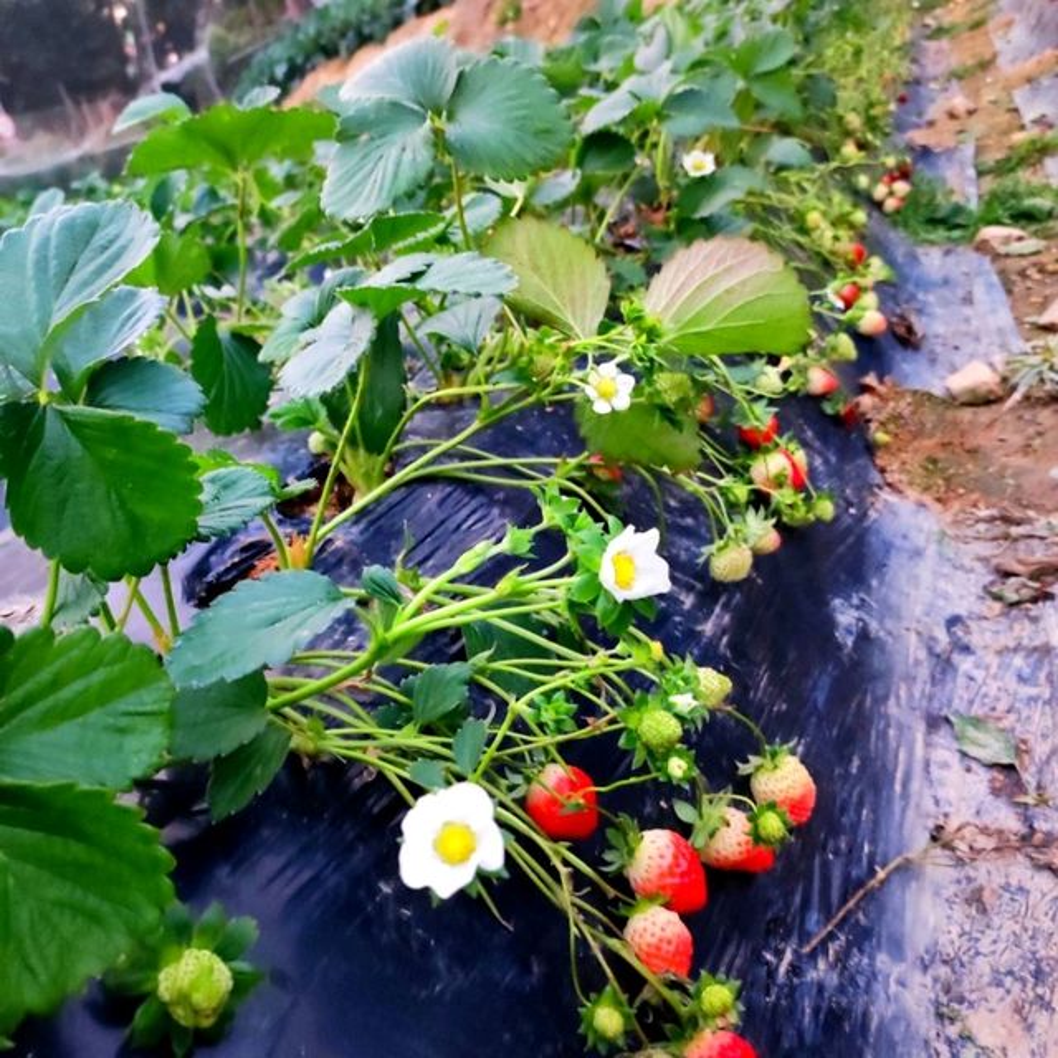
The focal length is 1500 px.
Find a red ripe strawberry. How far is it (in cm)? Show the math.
Location: (668, 872)
Edges: (640, 835), (701, 908)
Size in the image = sqrt((701 - 640)**2 + (908 - 835)**2) = 95 px
Physical size ~ 3.0 cm
Depth = focal length * physical size / size in the image = 1500 * 3.0 / 95 = 47.4 cm
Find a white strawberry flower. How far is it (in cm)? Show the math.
Location: (450, 840)
Edges: (414, 888), (485, 792)
Size in the image = sqrt((485 - 414)**2 + (888 - 792)**2) = 119 px
Physical size ~ 3.2 cm
Depth = focal length * physical size / size in the image = 1500 * 3.2 / 119 = 40.3 cm
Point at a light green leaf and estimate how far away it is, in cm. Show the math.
Location: (230, 139)
Edges: (129, 157), (333, 124)
Size in the image = sqrt((333 - 129)**2 + (157 - 124)**2) = 207 px
Physical size ~ 9.6 cm
Depth = focal length * physical size / size in the image = 1500 * 9.6 / 207 = 69.6 cm
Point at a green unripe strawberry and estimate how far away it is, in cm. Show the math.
Location: (195, 987)
Edges: (185, 1027), (204, 948)
Size in the image = sqrt((204 - 185)**2 + (1027 - 948)**2) = 81 px
Physical size ~ 2.2 cm
Depth = focal length * physical size / size in the image = 1500 * 2.2 / 81 = 40.7 cm
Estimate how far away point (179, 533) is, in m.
0.428
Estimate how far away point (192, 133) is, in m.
0.695
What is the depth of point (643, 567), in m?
0.425
